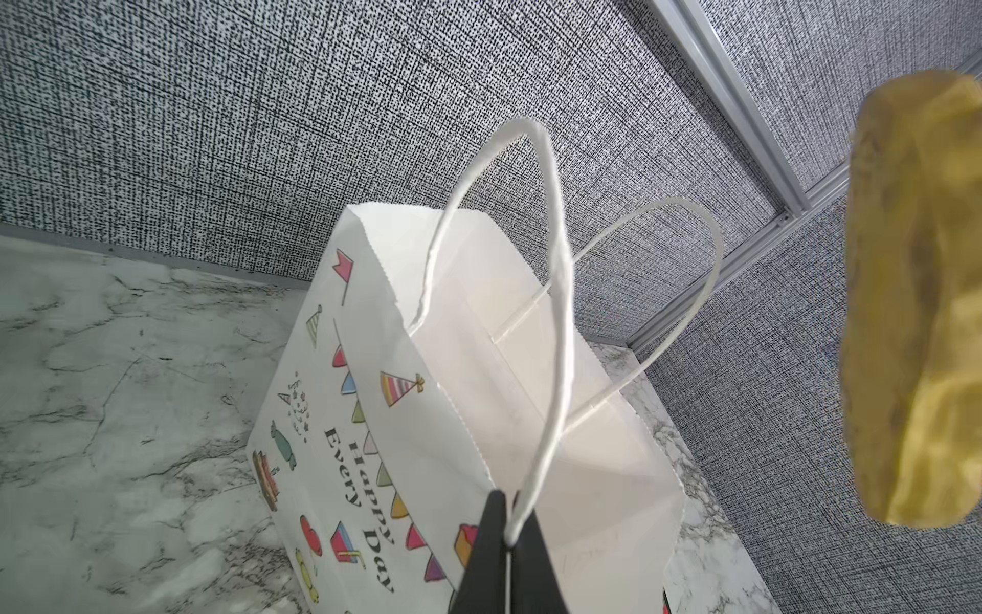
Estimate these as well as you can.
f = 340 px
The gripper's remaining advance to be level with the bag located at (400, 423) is 4.4 centimeters.
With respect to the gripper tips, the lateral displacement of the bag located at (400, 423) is 3.7 centimeters to the left.
